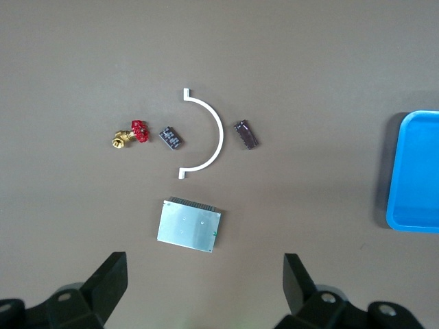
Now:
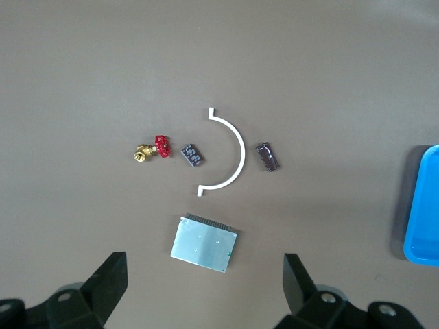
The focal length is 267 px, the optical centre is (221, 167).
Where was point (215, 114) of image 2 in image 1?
[190, 95]
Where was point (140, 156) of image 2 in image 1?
[118, 143]
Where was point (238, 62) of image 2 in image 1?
[210, 40]
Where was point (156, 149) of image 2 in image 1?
[134, 134]
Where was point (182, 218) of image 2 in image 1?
[165, 202]
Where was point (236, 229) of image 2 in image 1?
[220, 209]
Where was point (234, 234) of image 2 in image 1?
[218, 214]
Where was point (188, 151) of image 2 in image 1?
[166, 134]
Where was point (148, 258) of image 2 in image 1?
[136, 243]
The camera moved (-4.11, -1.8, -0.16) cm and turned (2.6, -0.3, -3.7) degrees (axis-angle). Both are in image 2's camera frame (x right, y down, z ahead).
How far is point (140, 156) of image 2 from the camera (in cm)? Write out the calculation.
Same point in image 1: (118, 143)
Lens distortion: small
Without the rotation = (118, 143) rotated by (-2.6, 0.3, 3.7) degrees = (121, 149)
Shift in x = 121 − 140 = -19 px
Pixels from centre = 121 − 221 = -100 px
Depth = (focal length × move right − pixels from centre × move ahead) / shift = (267 × (-4.11) − (-100) × (-0.16)) / (-19) = (-1097.37 − 16) / (-19) = -1113.37 / (-19) = 58.6 cm
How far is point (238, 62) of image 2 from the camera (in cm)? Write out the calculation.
Same point in image 1: (210, 40)
Lens distortion: small
Without the rotation = (210, 40) rotated by (-2.6, 0.3, 3.7) degrees = (219, 54)
Shift in x = 219 − 238 = -19 px
Pixels from centre = 219 − 221 = -2 px
Depth = (focal length × move right − pixels from centre × move ahead) / shift = (267 × (-4.11) − (-2) × (-0.16)) / (-19) = (-1097.37 − 0.32) / (-19) = -1097.69 / (-19) = 57.8 cm
